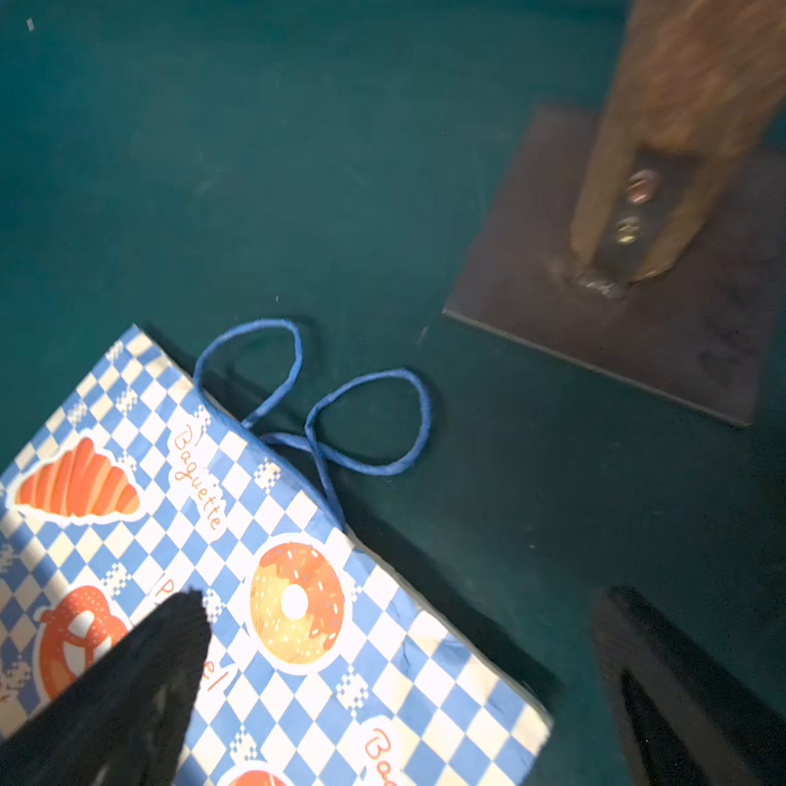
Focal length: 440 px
Q: how far ahead of the gripper tips is the metal base plate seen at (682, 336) along its axis
Report lengths in cm. A rough figure will do.
A: 13
Q: How far should you strafe to line up with the blue-and-white checkered bag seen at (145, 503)? Report lengths in cm. A rough figure will do. Count right as positive.
A: -12
Q: Is the metal base plate left or right of the gripper, and by how much? Report lengths in cm. A rough figure will do. Count right as positive.
A: 13
